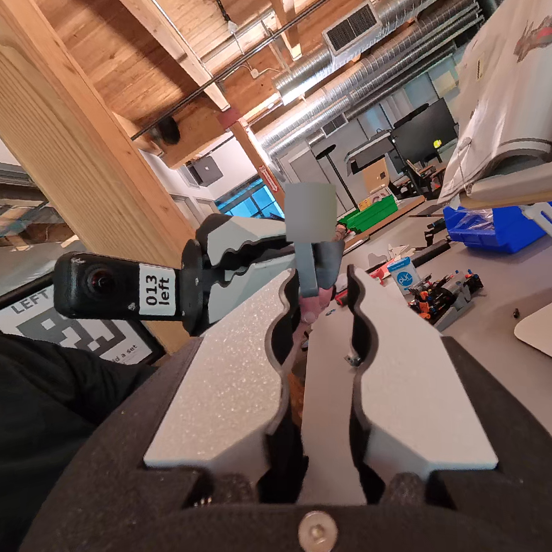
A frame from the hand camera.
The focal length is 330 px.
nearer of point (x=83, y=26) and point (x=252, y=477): Point (x=252, y=477)
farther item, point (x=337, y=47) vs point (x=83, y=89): Point (x=337, y=47)
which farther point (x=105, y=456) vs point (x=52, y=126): Point (x=52, y=126)
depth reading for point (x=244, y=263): 235 mm
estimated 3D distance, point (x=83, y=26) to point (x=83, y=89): 3281 mm
